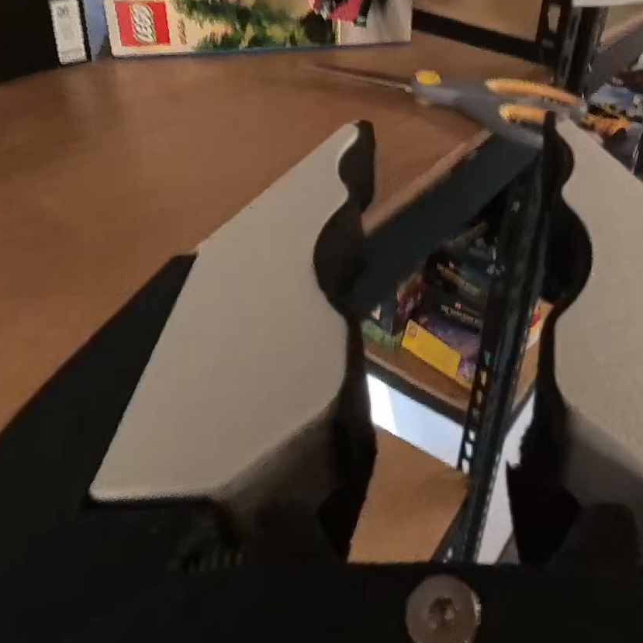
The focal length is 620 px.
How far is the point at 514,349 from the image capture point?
639 millimetres

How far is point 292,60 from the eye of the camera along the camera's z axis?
1.467 feet

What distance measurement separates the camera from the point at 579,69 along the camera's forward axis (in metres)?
0.463

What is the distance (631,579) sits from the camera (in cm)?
5.4

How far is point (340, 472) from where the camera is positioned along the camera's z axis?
0.083m

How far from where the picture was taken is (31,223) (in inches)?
11.44

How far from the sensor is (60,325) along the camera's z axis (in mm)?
246

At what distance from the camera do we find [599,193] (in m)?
0.096

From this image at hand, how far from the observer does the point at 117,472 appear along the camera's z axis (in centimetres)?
7.6
